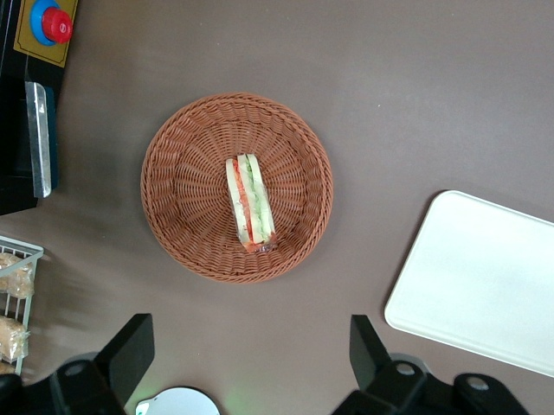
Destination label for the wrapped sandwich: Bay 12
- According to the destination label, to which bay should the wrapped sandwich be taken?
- Bay 12
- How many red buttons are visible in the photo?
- There is one red button.
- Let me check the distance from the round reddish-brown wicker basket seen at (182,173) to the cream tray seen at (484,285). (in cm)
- 55.6 cm
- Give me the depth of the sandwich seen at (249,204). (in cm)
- 47.2 cm
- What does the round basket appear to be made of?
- Woven wicker
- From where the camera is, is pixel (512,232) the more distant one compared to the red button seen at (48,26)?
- yes
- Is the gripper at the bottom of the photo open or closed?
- The gripper is open.
